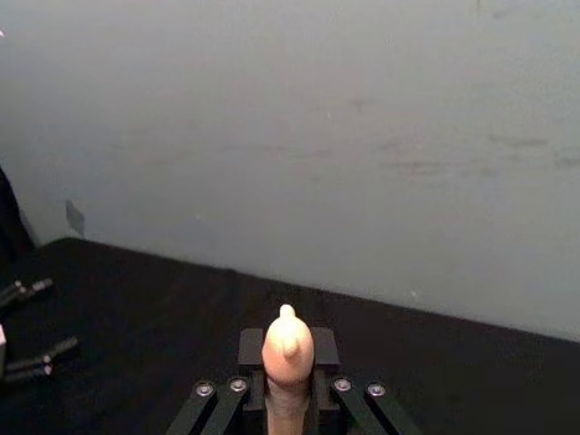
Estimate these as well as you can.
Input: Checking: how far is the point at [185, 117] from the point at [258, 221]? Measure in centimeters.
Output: Approximately 14.9 cm.
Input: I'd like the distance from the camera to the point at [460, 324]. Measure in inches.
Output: The depth is 18.5 in.
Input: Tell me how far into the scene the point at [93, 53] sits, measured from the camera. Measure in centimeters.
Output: The camera is 58.6 cm from the point at [93, 53].
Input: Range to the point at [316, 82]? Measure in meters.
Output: The point at [316, 82] sits about 0.435 m away.
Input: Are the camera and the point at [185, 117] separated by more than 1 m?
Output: No
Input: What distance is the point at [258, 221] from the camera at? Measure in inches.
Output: It's about 22.8 in away.
